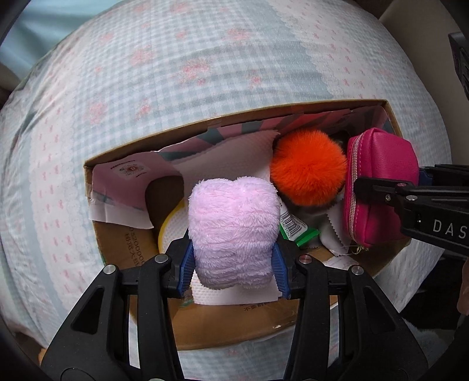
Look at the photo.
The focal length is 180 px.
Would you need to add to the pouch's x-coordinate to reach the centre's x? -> no
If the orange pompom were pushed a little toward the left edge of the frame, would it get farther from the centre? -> no
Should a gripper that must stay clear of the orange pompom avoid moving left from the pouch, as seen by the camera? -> yes
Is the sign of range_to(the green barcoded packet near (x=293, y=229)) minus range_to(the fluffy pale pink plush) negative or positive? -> positive
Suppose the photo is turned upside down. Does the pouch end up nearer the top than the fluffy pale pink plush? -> no
